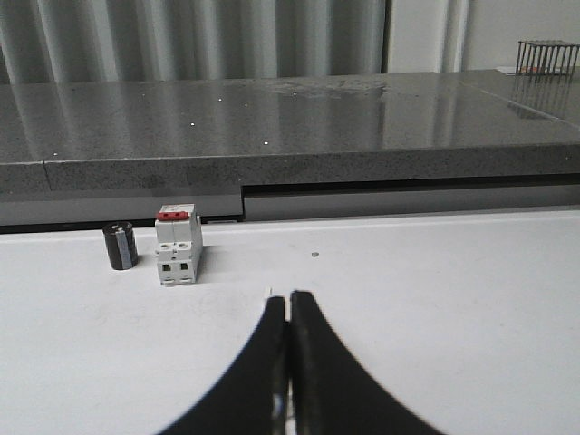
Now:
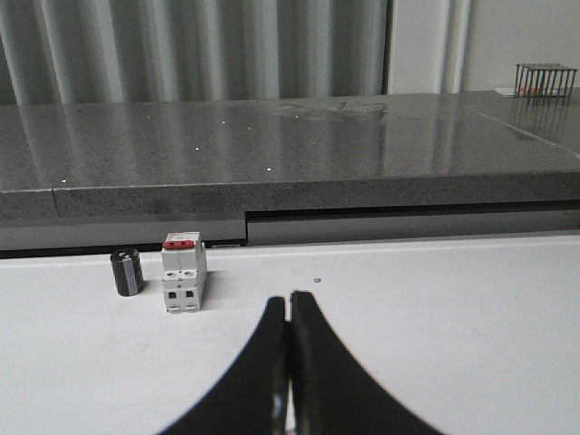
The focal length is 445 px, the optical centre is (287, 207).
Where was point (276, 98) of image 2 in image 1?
[274, 77]
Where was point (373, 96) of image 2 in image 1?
[373, 75]
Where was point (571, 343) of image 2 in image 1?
[574, 314]
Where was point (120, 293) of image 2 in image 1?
[113, 266]
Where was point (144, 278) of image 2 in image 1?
[138, 252]
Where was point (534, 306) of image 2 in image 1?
[536, 278]
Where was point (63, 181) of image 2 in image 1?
[55, 154]
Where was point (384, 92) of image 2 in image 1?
[384, 71]
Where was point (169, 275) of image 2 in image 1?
[163, 246]
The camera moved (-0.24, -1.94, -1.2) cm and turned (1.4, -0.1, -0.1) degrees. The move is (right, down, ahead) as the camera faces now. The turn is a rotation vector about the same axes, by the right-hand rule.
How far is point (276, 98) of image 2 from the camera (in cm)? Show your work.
In image 1: (274, 77)
Lens distortion: small
Without the rotation = (274, 77) rotated by (-1.4, 0.1, 0.1) degrees = (275, 89)
Shift in y = 89 - 98 = -9 px, too small to triangulate
Depth ≈ 112.9 cm
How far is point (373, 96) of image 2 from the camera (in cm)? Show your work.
In image 1: (373, 75)
Lens distortion: small
Without the rotation = (373, 75) rotated by (-1.4, 0.1, 0.1) degrees = (373, 87)
Shift in y = 87 - 96 = -9 px, too small to triangulate
Depth ≈ 112.1 cm
